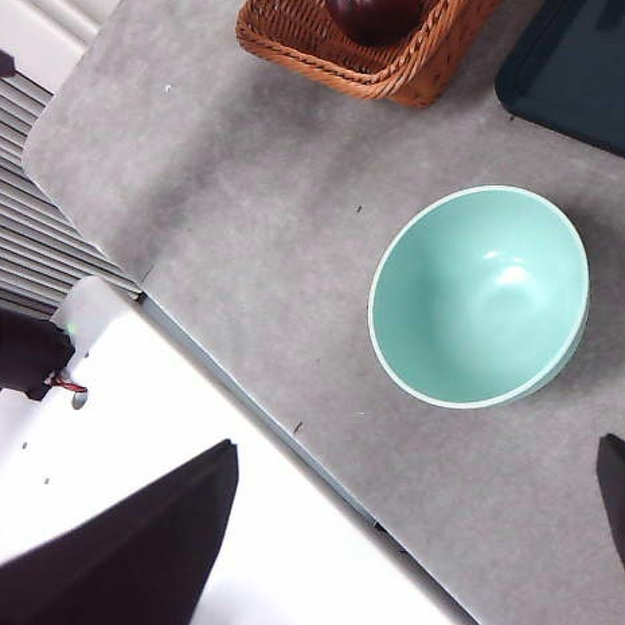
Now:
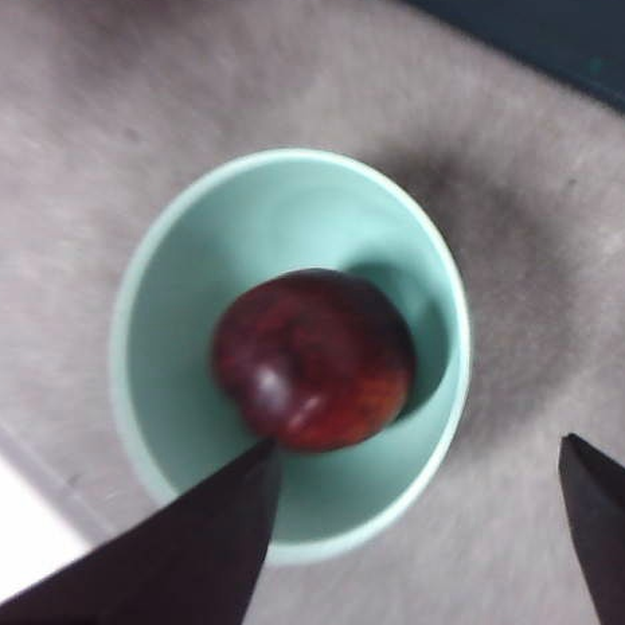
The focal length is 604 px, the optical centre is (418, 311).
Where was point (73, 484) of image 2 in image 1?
[297, 431]
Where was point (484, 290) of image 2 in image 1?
[590, 288]
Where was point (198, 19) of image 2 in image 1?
[408, 141]
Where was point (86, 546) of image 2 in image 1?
[302, 472]
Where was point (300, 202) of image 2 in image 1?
[475, 229]
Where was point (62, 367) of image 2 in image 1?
[298, 352]
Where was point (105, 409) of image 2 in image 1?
[326, 377]
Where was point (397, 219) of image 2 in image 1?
[536, 235]
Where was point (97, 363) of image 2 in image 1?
[323, 348]
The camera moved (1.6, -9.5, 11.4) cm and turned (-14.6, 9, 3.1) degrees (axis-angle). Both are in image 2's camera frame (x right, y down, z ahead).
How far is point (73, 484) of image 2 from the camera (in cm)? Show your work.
Same point in image 1: (297, 431)
Lens distortion: small
Corrected for the turn = (297, 431) rotated by (14.6, -9, -3.1) degrees = (200, 286)
Parallax in y = 286 - 484 = -198 px
Pixels from centre = 286 - 311 = -25 px
Depth = (focal length · move down - pixels from centre · move ahead) / parallax = (604 · (-9.5) - (-25) · 11.4) / (-198) = (-5738 - (-285)) / (-198) = -5453 / (-198) = 27.5 cm
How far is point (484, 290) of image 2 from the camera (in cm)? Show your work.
Same point in image 1: (590, 288)
Lens distortion: small
Corrected for the turn = (590, 288) rotated by (14.6, -9, -3.1) degrees = (490, 125)
Parallax in y = 125 - 290 = -165 px
Pixels from centre = 125 - 311 = -186 px
Depth = (focal length · move down - pixels from centre · move ahead) / parallax = (604 · (-9.5) - (-186) · 11.4) / (-165) = (-5738 - (-2120.4)) / (-165) = -3617.6 / (-165) = 21.9 cm
